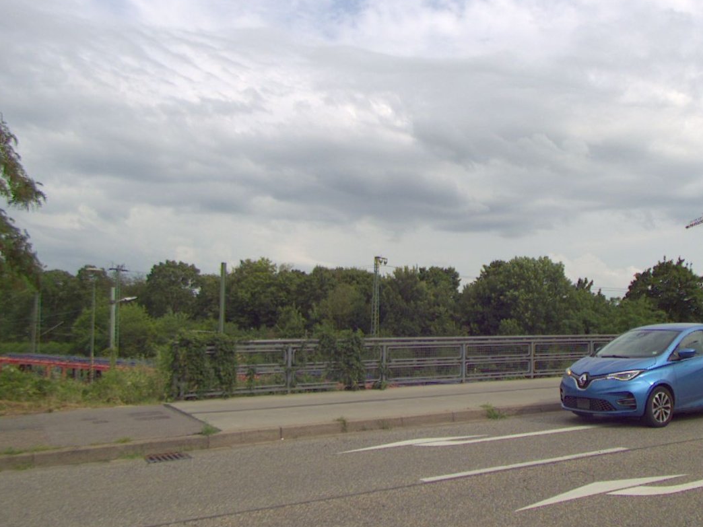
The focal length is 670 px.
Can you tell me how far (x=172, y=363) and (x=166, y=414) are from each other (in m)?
1.90

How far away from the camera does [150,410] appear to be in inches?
421

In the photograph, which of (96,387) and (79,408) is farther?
(96,387)

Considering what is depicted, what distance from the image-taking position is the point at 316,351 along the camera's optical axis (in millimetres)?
13350

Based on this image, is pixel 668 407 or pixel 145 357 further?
pixel 145 357

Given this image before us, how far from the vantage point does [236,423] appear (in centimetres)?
941

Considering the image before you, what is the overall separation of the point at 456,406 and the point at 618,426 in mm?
2611

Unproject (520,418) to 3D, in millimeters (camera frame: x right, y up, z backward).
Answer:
(2772, -2444, -10618)

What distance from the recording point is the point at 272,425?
363 inches

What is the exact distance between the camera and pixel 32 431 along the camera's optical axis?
9068mm

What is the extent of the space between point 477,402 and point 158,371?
723 cm

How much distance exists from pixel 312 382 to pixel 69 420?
7.14m

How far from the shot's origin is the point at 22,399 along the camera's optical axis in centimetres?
1149

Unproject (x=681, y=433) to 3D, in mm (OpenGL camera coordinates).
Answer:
(4541, -2236, -8711)

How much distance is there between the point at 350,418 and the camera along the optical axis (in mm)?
9793

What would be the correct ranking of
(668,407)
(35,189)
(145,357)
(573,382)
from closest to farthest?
1. (668,407)
2. (573,382)
3. (35,189)
4. (145,357)

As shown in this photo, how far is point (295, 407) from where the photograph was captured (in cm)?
1095

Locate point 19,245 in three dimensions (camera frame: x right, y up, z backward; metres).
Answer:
(-5.78, 0.28, -12.34)

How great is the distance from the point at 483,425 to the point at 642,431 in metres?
2.27

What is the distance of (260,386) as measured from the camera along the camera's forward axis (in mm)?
13462

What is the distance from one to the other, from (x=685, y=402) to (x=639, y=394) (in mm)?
1092

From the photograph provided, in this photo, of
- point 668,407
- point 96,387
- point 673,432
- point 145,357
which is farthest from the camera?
point 145,357

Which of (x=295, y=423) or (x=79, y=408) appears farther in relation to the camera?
(x=79, y=408)
